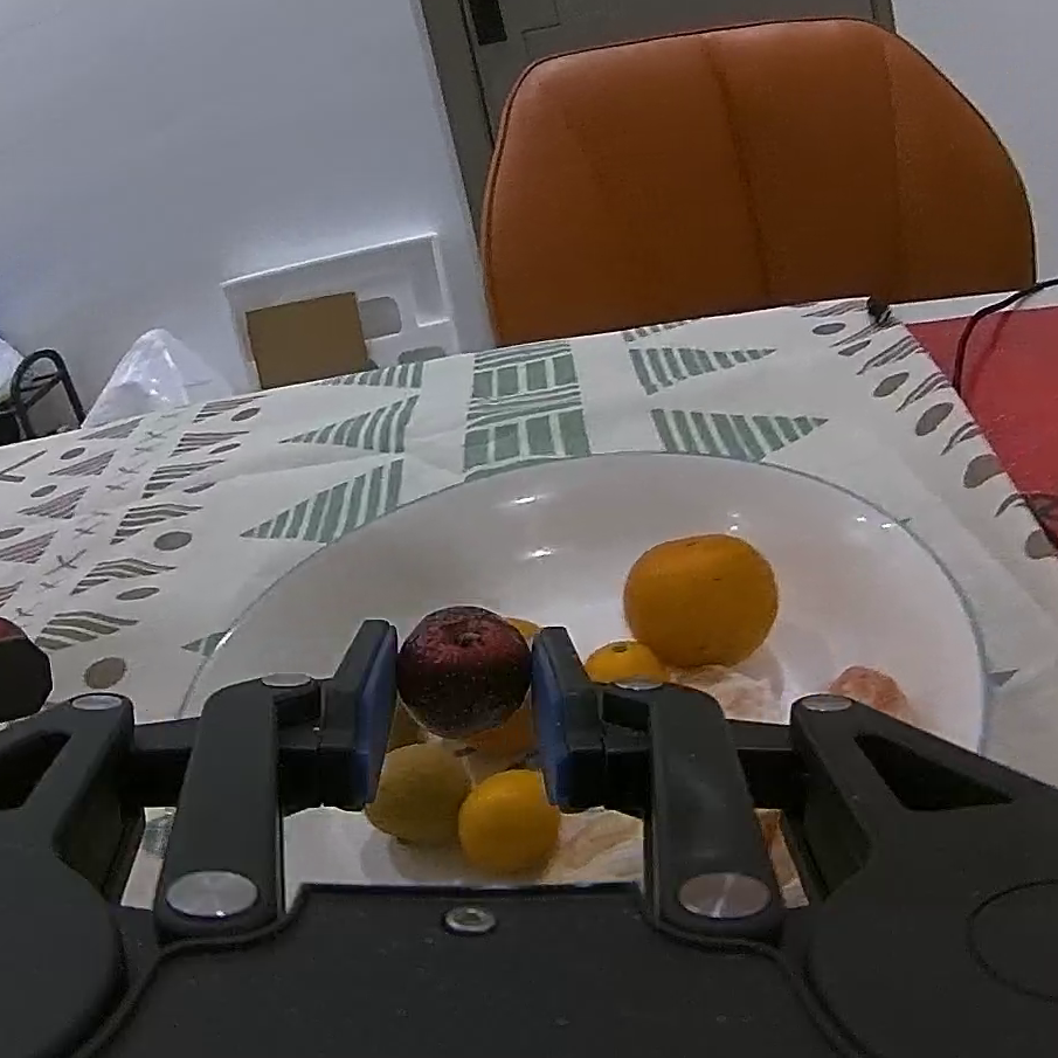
Does a leftward nudge carry the yellow fruit at pixel (695, 599) toward the centre or away from the centre of the image?
toward the centre
From the camera, which is not to the right of the other, the yellow fruit at pixel (695, 599) or the dark purple fruit at pixel (461, 672)?
the dark purple fruit
Would it be accurate to say the yellow fruit at pixel (695, 599) is farther from the camera than the dark purple fruit at pixel (461, 672)?
yes
